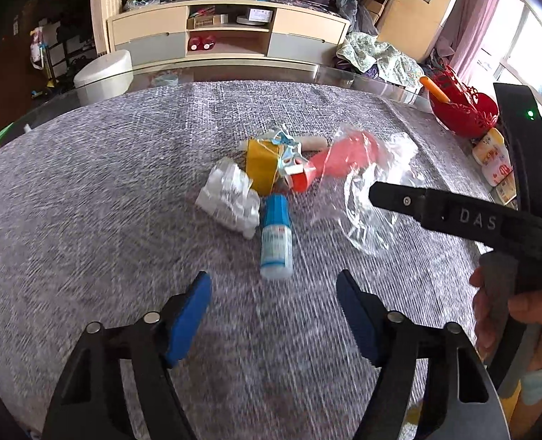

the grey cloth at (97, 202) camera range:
13.8 centimetres
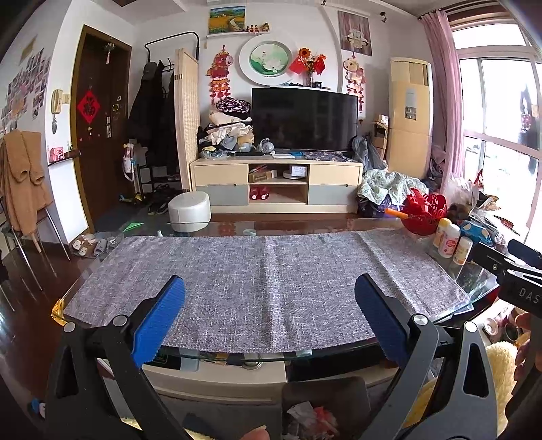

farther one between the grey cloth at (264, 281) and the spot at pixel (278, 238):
The spot at pixel (278, 238)
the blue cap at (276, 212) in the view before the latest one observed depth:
14.5 centimetres
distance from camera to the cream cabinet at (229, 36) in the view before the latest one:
108.2 centimetres
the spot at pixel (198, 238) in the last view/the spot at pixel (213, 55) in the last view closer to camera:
The spot at pixel (198, 238) in the last view
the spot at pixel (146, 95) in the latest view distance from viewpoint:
161.7 centimetres
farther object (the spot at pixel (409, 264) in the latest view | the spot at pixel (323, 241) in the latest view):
The spot at pixel (323, 241) in the latest view
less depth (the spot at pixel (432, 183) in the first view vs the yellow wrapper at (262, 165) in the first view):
The yellow wrapper at (262, 165) in the first view
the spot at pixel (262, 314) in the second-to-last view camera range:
12.4 centimetres
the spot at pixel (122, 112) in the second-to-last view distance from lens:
19.4 centimetres
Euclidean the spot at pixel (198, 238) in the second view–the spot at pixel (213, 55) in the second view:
210.0 centimetres
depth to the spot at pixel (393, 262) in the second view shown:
50.7 centimetres
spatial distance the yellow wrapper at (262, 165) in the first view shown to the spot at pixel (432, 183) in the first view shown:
23.1 centimetres
